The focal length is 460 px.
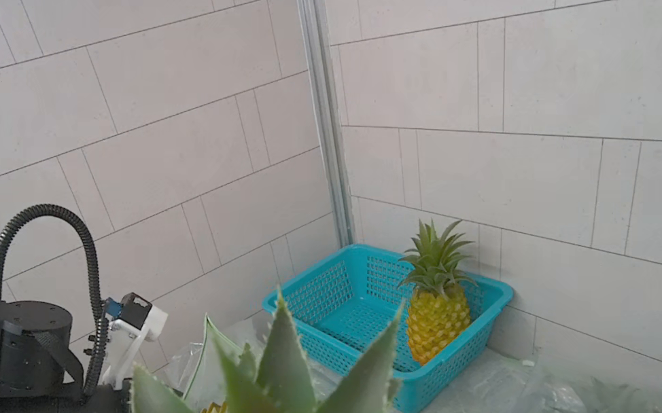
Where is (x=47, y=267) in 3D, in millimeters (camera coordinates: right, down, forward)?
(-441, 88, 656)

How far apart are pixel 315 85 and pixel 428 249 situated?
1.196 ft

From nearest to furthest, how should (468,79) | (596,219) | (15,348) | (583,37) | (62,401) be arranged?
(15,348) < (62,401) < (583,37) < (596,219) < (468,79)

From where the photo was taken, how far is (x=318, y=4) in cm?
83.2

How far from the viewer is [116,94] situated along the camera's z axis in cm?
69.2

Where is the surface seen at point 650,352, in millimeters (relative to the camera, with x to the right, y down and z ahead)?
(386, 171, 590)

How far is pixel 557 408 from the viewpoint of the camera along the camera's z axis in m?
0.53

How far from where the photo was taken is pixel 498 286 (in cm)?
71.1

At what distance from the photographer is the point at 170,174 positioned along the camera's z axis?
758 mm

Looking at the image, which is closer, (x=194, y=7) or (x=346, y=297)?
(x=194, y=7)

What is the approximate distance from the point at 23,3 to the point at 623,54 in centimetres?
71.2

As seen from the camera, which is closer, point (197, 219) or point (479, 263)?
point (479, 263)

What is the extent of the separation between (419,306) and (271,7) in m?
0.53

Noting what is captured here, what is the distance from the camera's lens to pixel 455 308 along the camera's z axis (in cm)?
69.4

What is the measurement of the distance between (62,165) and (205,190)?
231 millimetres

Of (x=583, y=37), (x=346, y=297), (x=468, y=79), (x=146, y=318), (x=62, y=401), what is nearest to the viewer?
(x=62, y=401)

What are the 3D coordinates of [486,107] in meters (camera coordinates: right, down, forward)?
(0.200, -0.114, 0.661)

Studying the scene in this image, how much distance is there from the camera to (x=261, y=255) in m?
0.89

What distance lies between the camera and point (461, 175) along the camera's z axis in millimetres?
721

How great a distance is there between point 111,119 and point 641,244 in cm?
71.6

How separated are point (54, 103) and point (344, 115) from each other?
47.4cm

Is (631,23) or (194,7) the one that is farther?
(194,7)

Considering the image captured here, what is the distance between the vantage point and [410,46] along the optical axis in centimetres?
72.3
